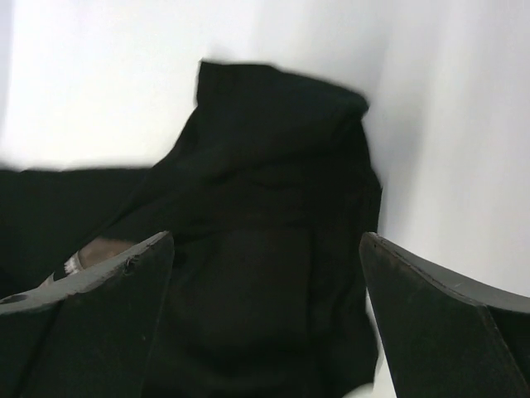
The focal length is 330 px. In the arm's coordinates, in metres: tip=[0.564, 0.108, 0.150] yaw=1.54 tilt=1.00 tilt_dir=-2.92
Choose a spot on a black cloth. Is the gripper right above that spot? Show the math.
Black cloth: at (263, 192)
Going straight down, the gripper lands at: (322, 226)
Error right in the image ≈ -0.051 m
Error up in the image ≈ 0.029 m
Image right, in the arm's axes = (cos(yaw), sin(yaw)) = (cos(1.54), sin(1.54)) = (0.031, 1.000)
Image up, in the arm's axes = (-sin(yaw), cos(yaw)) = (-1.000, 0.031)
Move = error right × image right + error up × image up = -0.051 × (0.031, 1.000) + 0.029 × (-1.000, 0.031) = (-0.031, -0.050) m
Target = tip + move = (0.564, 0.108) + (-0.031, -0.050) = (0.533, 0.058) m
Distance to move = √((-0.031)² + (-0.050)²) = 0.059 m
Lined up (within 0.02 m)? 0.059 ≥ 0.02, so no
